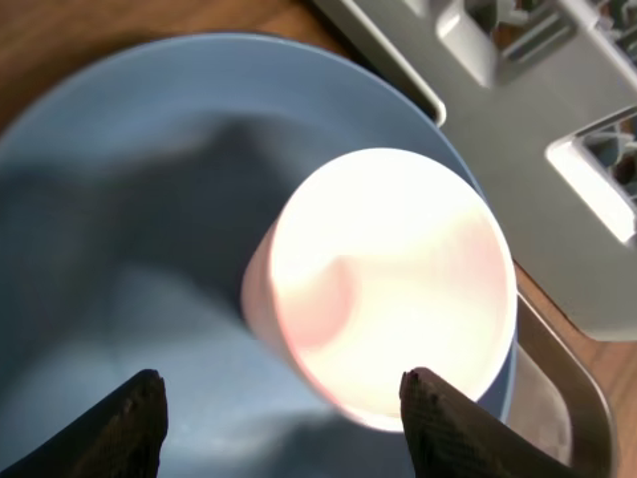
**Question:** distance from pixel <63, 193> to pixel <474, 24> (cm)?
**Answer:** Close to 17.2cm.

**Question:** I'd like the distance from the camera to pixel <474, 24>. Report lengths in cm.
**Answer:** 17.6cm, roughly.

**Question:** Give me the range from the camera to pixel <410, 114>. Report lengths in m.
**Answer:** It's roughly 0.178m from the lens.

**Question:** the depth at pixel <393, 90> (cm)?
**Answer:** 17.6cm from the camera.

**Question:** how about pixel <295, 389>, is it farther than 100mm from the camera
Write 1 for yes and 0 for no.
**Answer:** 1

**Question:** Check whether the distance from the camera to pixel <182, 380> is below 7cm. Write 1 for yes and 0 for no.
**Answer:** 0

